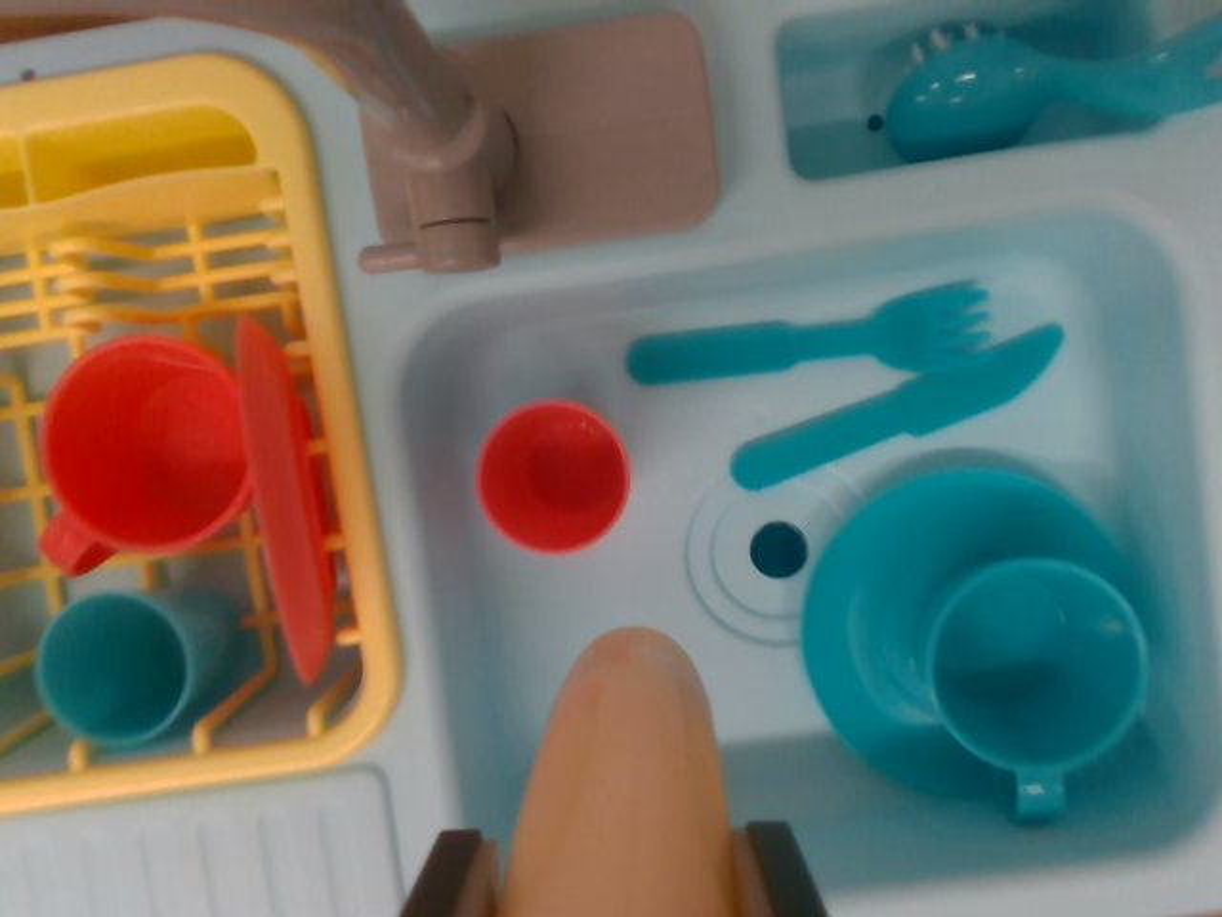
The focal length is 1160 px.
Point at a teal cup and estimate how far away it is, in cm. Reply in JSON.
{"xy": [125, 663], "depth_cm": 33.8}
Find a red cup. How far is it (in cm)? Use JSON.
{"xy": [146, 467], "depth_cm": 35.2}
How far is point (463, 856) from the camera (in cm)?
13.8
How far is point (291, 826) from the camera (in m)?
0.307
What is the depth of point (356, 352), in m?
0.298
